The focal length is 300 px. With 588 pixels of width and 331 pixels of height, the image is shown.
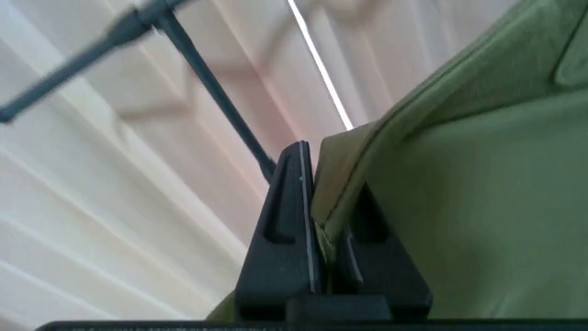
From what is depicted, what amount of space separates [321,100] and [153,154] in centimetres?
36.1

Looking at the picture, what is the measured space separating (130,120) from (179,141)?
0.329ft

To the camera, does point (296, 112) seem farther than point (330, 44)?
Yes

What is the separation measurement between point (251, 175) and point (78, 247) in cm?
49.3

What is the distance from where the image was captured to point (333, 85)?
571 mm

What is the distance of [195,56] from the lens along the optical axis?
380 millimetres

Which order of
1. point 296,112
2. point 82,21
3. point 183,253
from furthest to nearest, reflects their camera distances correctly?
point 183,253 > point 296,112 > point 82,21

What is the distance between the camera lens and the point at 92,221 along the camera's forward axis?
72.8cm

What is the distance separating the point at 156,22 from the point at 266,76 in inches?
11.13

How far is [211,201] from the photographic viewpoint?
28.55 inches

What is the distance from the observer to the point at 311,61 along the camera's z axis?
1.806 ft

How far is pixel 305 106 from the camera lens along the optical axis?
63.0 cm

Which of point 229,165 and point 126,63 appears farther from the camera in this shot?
point 229,165

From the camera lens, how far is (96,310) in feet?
3.134

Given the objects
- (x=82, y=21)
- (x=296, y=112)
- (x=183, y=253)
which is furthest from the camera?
(x=183, y=253)

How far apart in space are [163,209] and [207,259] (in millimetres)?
212

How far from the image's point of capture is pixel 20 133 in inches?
23.26

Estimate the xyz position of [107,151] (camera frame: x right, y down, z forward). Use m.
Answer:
(-0.392, -0.029, 0.642)

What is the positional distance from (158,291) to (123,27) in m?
0.803

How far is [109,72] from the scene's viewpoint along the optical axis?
1.764 ft

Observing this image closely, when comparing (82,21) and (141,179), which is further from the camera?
(141,179)

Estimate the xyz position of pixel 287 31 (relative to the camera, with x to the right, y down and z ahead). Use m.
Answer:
(-0.007, -0.232, 0.526)

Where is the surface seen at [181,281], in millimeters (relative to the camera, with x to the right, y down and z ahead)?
(-324, 347, 890)
